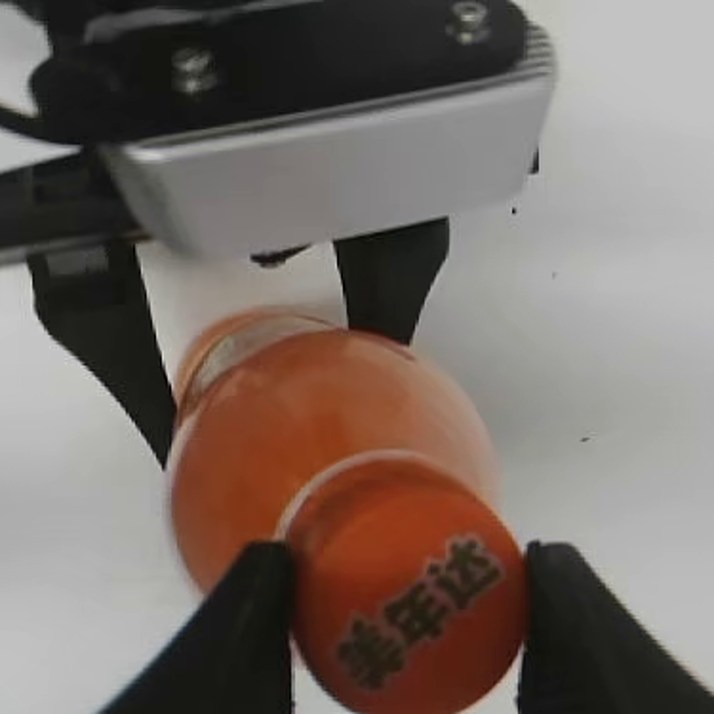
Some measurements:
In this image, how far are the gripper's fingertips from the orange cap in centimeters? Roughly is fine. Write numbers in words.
one centimetre

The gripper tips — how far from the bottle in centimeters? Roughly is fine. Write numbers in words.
three centimetres

